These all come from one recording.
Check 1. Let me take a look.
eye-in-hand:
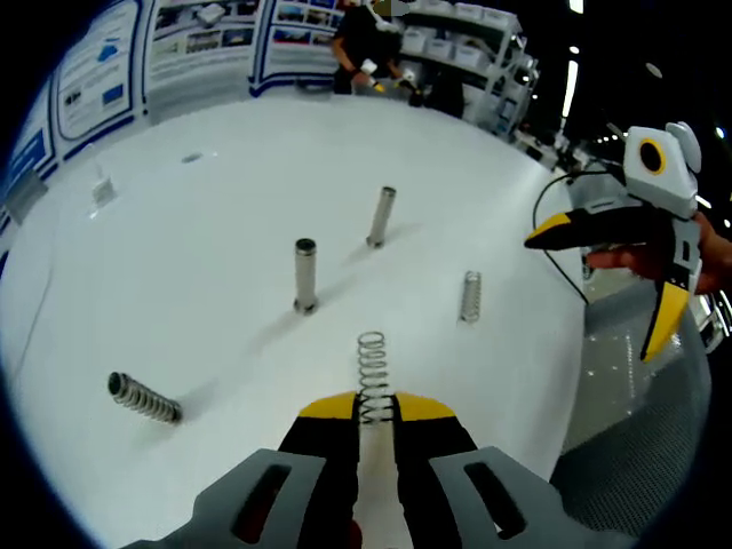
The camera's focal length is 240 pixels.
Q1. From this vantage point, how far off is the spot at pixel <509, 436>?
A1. approx. 127mm

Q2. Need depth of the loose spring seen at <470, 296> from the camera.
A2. approx. 194mm

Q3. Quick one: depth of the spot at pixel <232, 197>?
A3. approx. 234mm

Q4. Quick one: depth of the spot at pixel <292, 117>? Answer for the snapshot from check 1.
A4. approx. 506mm

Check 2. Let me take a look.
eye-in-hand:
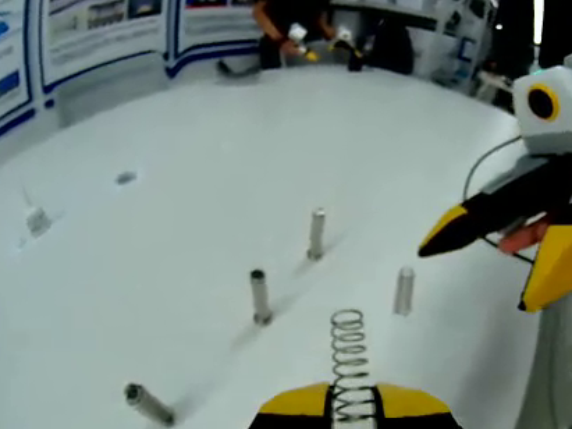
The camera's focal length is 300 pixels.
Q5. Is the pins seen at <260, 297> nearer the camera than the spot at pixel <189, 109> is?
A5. yes

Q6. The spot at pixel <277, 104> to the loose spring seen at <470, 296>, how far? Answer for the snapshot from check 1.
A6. approx. 852mm

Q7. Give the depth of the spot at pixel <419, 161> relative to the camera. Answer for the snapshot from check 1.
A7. approx. 414mm

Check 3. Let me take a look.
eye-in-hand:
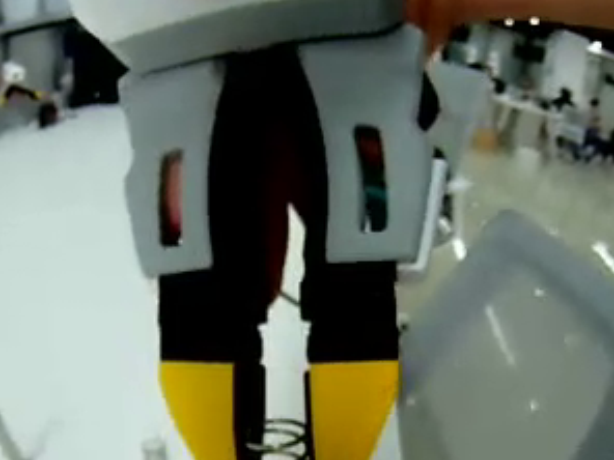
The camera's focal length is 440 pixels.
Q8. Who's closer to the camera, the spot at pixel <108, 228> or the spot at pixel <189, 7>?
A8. the spot at pixel <189, 7>

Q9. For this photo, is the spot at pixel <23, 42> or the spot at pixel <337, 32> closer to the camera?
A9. the spot at pixel <337, 32>

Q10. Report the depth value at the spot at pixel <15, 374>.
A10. approx. 296mm

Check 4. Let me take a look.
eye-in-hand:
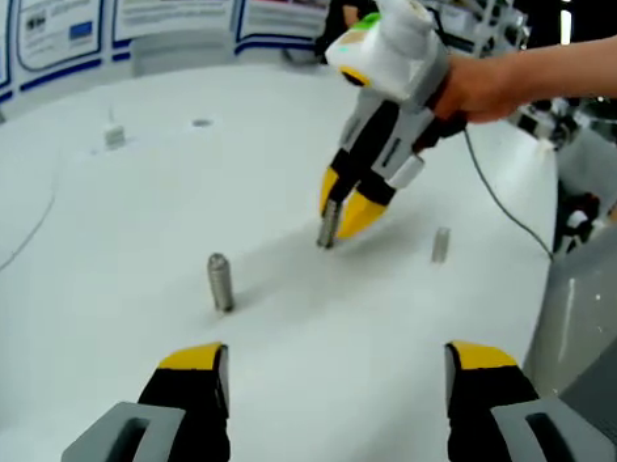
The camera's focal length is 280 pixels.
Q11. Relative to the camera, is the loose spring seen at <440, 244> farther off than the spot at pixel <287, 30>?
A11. no

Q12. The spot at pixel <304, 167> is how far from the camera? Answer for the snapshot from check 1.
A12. approx. 307mm

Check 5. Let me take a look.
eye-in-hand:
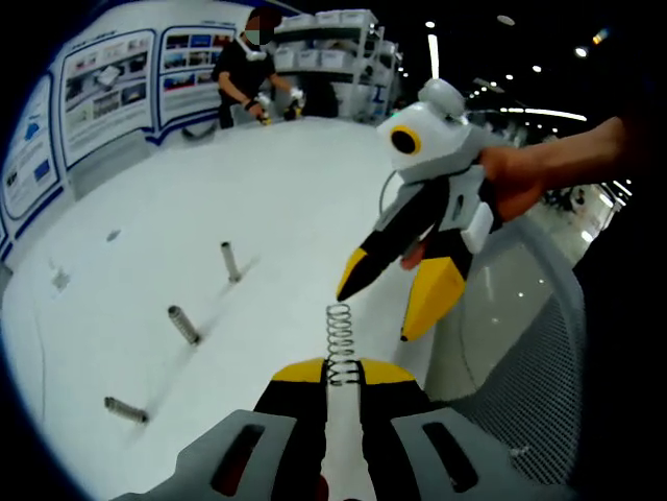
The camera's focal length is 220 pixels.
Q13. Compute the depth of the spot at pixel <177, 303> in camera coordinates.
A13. approx. 222mm

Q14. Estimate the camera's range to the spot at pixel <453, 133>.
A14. approx. 128mm

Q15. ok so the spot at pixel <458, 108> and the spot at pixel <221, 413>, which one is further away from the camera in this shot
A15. the spot at pixel <221, 413>

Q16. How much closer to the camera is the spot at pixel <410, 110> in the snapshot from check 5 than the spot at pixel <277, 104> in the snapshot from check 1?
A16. 489mm

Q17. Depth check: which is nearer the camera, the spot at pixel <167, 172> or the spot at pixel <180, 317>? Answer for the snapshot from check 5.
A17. the spot at pixel <180, 317>

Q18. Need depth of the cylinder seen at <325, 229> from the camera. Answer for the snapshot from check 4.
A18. approx. 265mm

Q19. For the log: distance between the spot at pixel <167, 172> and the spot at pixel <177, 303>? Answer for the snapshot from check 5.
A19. approx. 560mm

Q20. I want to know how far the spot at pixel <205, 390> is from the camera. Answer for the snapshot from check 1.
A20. approx. 111mm

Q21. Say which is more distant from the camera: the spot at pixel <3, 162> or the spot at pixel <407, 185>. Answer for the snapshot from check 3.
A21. the spot at pixel <3, 162>

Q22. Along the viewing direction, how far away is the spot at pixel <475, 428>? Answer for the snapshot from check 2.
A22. approx. 150mm

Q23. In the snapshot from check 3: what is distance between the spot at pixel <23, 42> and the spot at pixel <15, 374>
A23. approx. 2985mm

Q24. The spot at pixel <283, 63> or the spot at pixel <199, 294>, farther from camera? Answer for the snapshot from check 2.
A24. the spot at pixel <283, 63>

